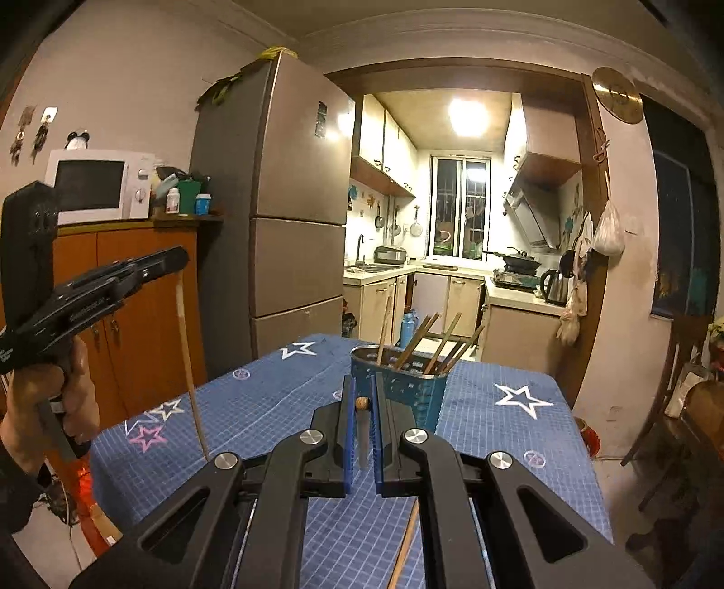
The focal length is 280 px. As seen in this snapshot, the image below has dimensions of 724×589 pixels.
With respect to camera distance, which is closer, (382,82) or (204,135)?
(204,135)

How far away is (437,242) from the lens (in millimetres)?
3426

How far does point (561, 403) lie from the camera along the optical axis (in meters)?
0.496

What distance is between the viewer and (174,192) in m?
0.731

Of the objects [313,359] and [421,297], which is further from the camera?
[421,297]

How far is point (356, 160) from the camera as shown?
188.9 cm

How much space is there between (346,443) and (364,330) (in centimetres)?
184.7

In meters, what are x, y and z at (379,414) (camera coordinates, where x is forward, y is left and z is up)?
(0.099, -0.007, -0.039)

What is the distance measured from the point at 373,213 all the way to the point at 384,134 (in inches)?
42.62

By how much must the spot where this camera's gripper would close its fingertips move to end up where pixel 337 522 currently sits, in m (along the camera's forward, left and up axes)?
(0.126, 0.028, -0.212)

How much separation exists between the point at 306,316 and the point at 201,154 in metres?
0.919

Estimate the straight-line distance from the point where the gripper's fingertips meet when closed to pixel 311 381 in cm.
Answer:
49.8

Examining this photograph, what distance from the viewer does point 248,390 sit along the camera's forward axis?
21.17 inches

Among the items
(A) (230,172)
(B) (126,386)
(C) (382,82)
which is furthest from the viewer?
(C) (382,82)

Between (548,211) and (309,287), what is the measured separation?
183.6 cm

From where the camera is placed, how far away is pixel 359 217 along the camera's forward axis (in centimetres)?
280.6

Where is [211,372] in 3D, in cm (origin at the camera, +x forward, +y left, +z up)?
(113.9, 68.7, -29.3)

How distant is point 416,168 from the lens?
311.8 centimetres

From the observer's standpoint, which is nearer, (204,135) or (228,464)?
(228,464)

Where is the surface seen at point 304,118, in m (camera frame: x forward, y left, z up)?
(0.895, 0.219, 0.743)

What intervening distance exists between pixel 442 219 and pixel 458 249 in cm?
43.0

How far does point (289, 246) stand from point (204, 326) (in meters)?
0.546

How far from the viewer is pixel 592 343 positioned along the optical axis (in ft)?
3.245

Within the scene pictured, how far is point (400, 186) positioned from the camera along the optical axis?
2.723 meters

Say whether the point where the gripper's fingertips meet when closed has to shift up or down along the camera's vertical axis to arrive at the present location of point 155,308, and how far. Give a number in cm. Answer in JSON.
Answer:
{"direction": "up", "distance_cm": 3.7}

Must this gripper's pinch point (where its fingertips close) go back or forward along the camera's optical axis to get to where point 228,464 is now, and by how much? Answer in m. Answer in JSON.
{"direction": "back", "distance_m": 0.066}

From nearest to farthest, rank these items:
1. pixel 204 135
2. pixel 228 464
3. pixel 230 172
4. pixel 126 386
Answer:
1. pixel 228 464
2. pixel 126 386
3. pixel 230 172
4. pixel 204 135
